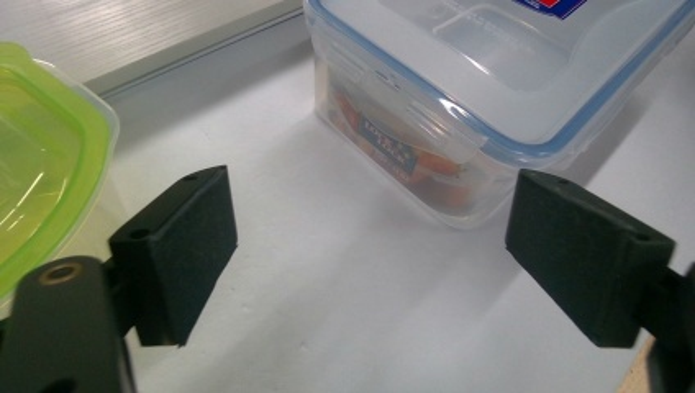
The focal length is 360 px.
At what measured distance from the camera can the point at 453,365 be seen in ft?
0.461

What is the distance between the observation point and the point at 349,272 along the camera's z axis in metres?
0.157

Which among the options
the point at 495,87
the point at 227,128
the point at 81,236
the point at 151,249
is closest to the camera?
the point at 151,249

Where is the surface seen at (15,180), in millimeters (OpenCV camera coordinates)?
(-153, -7, 163)

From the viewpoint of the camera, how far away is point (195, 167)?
17.9 cm

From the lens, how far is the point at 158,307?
0.239 ft

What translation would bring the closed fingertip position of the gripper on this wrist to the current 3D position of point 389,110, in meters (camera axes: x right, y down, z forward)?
(0.008, -0.039, 0.039)

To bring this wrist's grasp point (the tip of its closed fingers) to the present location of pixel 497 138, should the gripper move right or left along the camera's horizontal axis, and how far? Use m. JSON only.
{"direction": "right", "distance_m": 0.040}

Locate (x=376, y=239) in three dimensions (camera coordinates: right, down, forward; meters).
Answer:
(0.013, 0.020, 0.167)

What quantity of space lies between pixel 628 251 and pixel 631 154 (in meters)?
0.199

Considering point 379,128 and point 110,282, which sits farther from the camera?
point 379,128

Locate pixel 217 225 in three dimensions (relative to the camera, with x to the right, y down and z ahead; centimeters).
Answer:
(-3.5, 0.8, 9.5)

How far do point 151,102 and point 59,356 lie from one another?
0.180 m

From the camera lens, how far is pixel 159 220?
0.247 ft

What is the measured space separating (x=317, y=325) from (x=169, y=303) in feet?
0.264

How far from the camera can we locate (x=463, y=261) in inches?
6.50

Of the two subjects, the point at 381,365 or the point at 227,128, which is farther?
the point at 227,128

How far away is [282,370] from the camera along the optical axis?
5.27 inches

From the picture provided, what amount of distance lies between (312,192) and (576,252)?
0.404 feet

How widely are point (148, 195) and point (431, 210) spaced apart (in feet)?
0.450

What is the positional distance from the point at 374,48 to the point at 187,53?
0.432 ft

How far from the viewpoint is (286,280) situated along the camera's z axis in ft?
0.500

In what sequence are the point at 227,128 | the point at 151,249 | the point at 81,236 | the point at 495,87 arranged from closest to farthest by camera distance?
the point at 151,249, the point at 495,87, the point at 81,236, the point at 227,128

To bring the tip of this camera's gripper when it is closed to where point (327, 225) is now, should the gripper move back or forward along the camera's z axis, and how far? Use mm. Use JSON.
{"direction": "forward", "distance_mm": 57}

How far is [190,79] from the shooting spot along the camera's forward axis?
211 mm

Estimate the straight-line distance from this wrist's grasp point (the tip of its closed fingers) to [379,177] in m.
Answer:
0.076

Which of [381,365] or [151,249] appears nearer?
[151,249]
